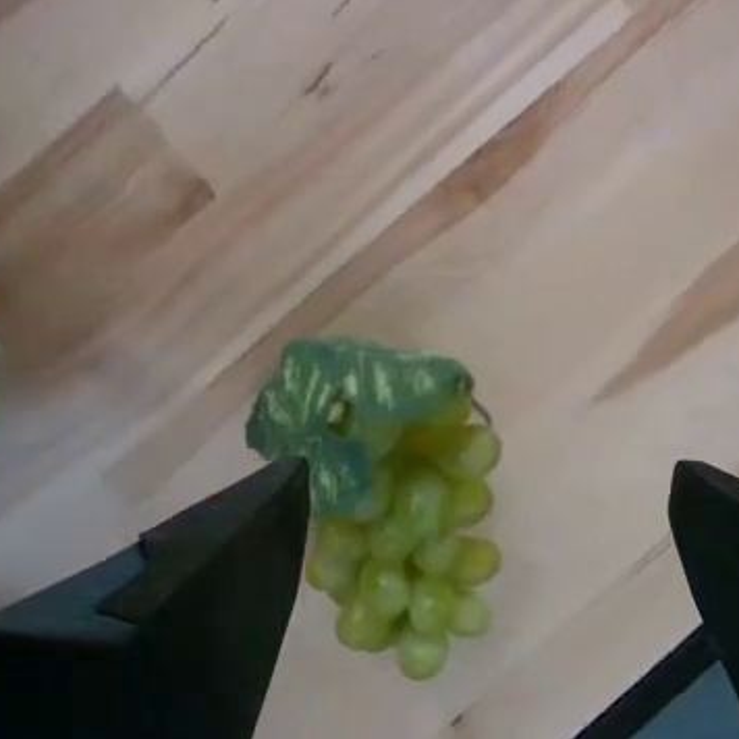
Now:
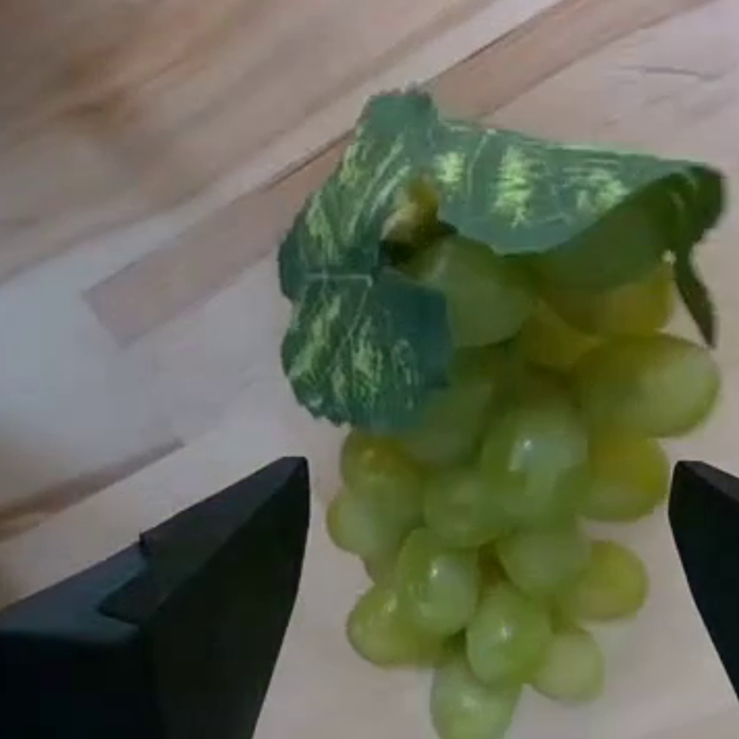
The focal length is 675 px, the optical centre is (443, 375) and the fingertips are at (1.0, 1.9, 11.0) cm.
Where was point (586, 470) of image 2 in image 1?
[450, 501]
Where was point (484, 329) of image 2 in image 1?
[382, 448]
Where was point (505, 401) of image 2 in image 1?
[400, 479]
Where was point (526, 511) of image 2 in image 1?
[424, 530]
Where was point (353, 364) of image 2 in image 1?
[320, 483]
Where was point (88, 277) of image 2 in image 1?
[103, 464]
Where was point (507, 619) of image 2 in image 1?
[428, 596]
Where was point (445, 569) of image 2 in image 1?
[388, 576]
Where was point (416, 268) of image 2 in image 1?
[343, 430]
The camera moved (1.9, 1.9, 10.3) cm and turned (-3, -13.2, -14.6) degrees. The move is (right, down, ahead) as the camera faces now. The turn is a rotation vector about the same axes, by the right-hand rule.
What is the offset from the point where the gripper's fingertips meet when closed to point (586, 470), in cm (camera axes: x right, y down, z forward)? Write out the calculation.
Match in image 1: (450, 501)
Lens distortion: small
Corrected for the turn = (450, 501) rotated by (3, 13.2, 14.6) degrees = (578, 485)
Shift in y = 485 - 470 = 15 px
Pixels from centre = 485 - 375 = 110 px
Depth = (focal length * move down - pixels from centre * move ahead) / shift = (675 * 1.9 - 110 * 10.3) / 15 = (1282.5 - 1133) / 15 = 149.5 / 15 = 10.0 cm
Right of the camera = (x - centre x) * depth / focal length = (586 - 443) * 10.0 / 675 = 2.1 cm
Down from the camera = (y - centre y) * depth / focal length = (470 - 375) * 10.0 / 675 = 1.4 cm
From the fingertips = (right, down, depth) - fingertips = (2.1, 1.4, 10.0) - (1.0, 1.9, 11.0) = (1.1, -0.5, -1.0) cm
Between the fingers? yes
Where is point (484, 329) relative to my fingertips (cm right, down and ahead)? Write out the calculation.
Match in image 1: (382, 448)
Lens distortion: small
Corrected for the turn = (382, 448) rotated by (3, 13.2, 14.6) degrees = (525, 415)
Shift in y = 415 - 329 = 86 px
Pixels from centre = 415 - 375 = 40 px
Depth = (focal length * move down - pixels from centre * move ahead) / shift = (675 * 1.9 - 40 * 10.3) / 86 = (1282.5 - 412) / 86 = 870.5 / 86 = 10.1 cm
Right of the camera = (x - centre x) * depth / focal length = (484 - 443) * 10.1 / 675 = 0.6 cm
Down from the camera = (y - centre y) * depth / focal length = (329 - 375) * 10.1 / 675 = -0.7 cm
From the fingertips = (right, down, depth) - fingertips = (0.6, -0.7, 10.1) - (1.0, 1.9, 11.0) = (-0.4, -2.6, -0.9) cm
Between the fingers? no
